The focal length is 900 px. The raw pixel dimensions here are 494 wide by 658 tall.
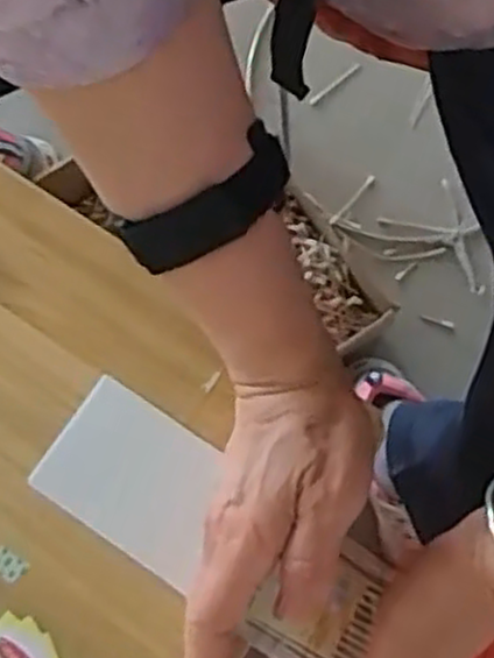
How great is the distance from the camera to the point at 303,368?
36.5 centimetres

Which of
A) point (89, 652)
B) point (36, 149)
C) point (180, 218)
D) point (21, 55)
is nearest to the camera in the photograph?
point (21, 55)

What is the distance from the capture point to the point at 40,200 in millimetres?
451

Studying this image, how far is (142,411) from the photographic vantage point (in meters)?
0.44

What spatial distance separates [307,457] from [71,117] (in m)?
0.16

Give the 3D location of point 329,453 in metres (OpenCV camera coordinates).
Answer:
(0.033, 0.050, 0.358)

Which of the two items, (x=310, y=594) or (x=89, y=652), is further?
(x=89, y=652)

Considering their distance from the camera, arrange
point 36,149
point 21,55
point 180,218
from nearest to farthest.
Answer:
1. point 21,55
2. point 180,218
3. point 36,149

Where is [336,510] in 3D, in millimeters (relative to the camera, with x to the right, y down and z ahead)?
(35, 71, 351)

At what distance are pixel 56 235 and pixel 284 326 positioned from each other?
0.490 ft

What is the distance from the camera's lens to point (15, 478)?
439 millimetres

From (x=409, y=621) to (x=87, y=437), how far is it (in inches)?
6.81

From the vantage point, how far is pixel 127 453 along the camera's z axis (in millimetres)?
433

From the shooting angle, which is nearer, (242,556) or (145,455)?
(242,556)

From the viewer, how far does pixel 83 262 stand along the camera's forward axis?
450 millimetres

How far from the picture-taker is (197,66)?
318 millimetres

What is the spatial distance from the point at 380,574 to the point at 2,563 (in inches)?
7.03

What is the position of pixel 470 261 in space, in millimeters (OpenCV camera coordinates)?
(230, -70, 923)

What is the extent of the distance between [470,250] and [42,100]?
677 millimetres

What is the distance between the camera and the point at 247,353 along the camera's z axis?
36.8 cm

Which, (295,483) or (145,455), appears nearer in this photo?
(295,483)

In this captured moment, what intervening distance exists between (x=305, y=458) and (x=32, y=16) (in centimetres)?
19.0

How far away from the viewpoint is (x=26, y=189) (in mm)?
451
